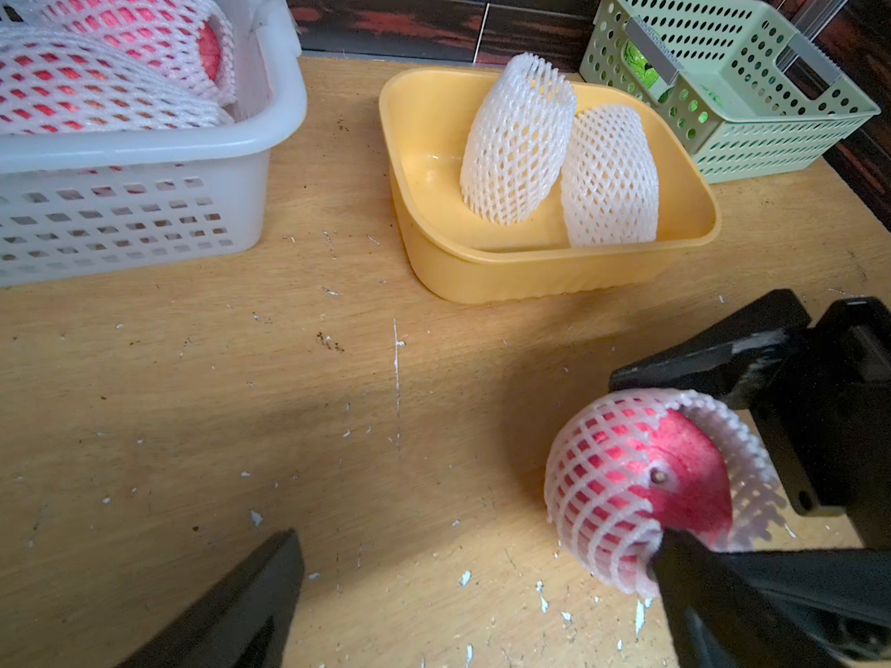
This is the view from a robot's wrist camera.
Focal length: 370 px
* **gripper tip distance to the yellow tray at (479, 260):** 142 mm
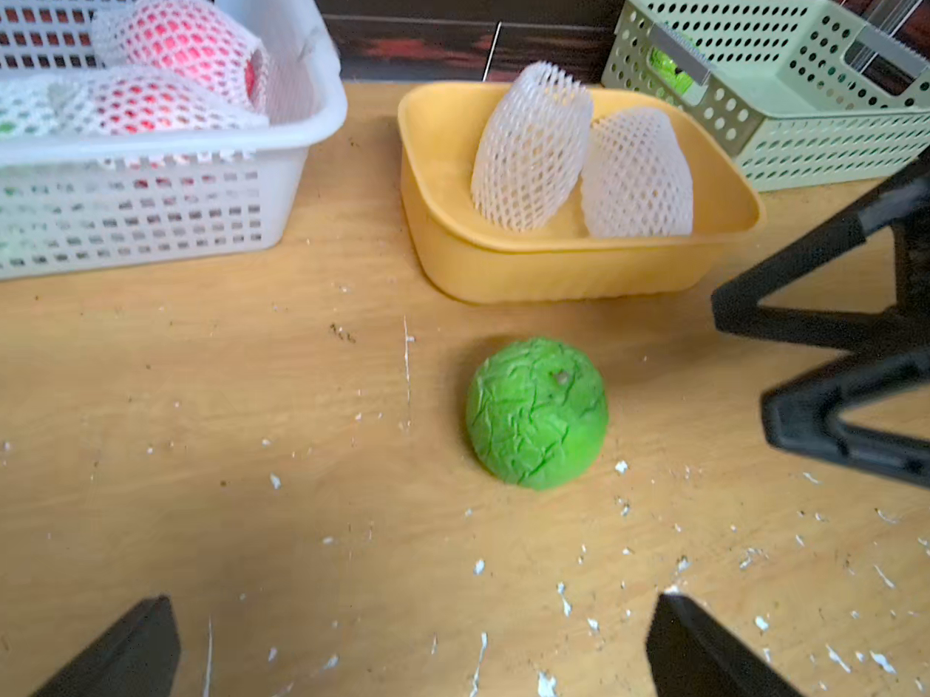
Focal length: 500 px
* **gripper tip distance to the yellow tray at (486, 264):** 225 mm
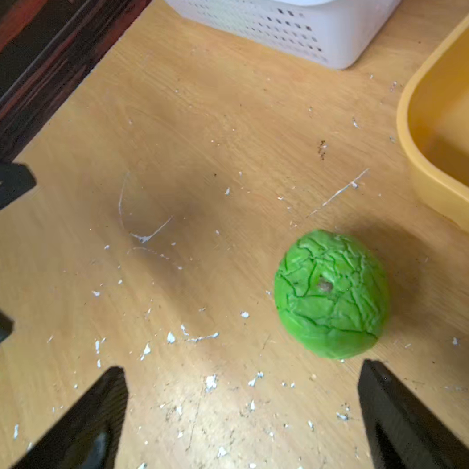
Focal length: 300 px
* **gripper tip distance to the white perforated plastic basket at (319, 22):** 228 mm
